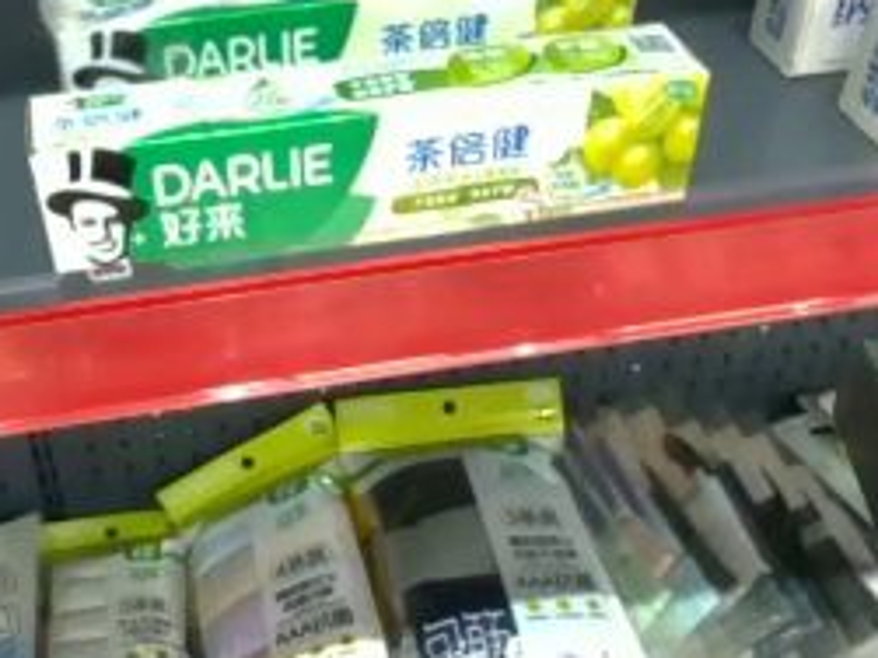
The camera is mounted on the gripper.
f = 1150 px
- Without touching the camera, which way should the toothpaste box at pixel 299,159 be moved sideways so that it's centred horizontally in the frame?
= right
- Does the toothpaste box at pixel 299,159 measure narrower than 9.8 cm? Write 1 for yes and 0 for no.
= 1
